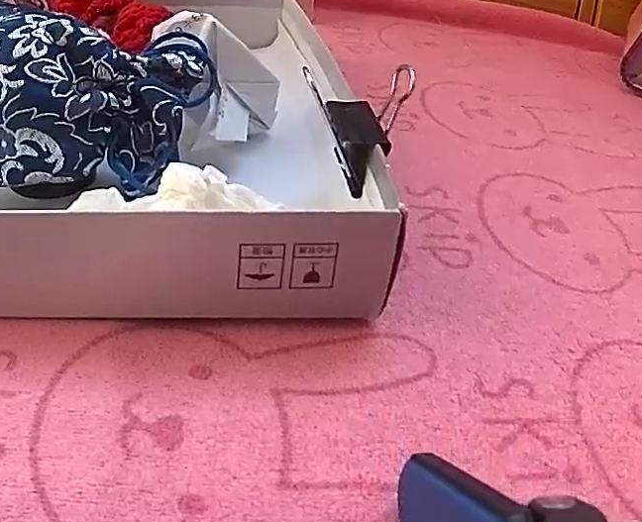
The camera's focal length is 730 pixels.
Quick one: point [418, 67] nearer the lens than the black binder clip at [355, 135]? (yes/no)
No
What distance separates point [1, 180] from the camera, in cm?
22.1 centimetres
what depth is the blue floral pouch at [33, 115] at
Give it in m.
0.211 metres
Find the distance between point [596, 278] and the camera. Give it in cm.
24.7 centimetres
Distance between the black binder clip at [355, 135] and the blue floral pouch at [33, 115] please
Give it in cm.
10.0 centimetres
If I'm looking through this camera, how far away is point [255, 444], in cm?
17.0 centimetres
